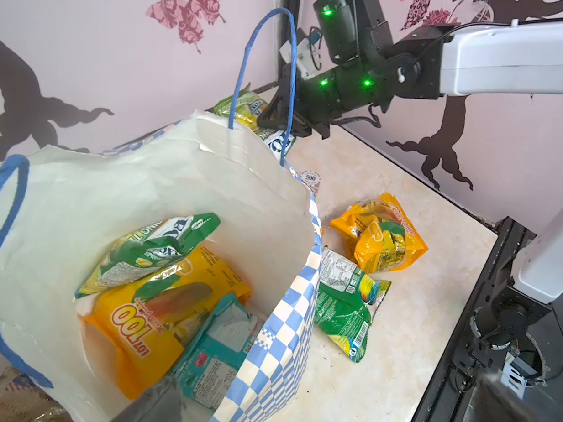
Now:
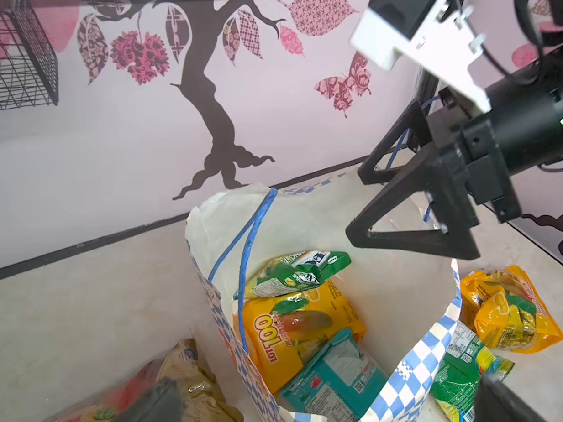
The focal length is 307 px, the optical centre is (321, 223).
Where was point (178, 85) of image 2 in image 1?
out of view
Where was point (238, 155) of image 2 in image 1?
[54, 111]
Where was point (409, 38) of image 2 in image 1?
out of view
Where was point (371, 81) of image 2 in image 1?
[221, 6]
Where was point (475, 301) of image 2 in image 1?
[354, 234]
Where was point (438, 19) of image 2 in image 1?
moved
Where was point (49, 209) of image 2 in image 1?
out of view
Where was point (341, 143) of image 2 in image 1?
[200, 85]
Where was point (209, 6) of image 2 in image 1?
out of view
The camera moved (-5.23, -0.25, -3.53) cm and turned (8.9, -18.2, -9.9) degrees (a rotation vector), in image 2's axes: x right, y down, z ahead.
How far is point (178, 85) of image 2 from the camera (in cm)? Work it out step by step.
Match in image 1: out of view, so can't triangulate
Depth ~ 57.2 cm
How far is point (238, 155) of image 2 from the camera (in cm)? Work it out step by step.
Match in image 1: (54, 111)
Lens distortion: small, but non-square pixels can throw off triangulation
Depth ~ 73.0 cm
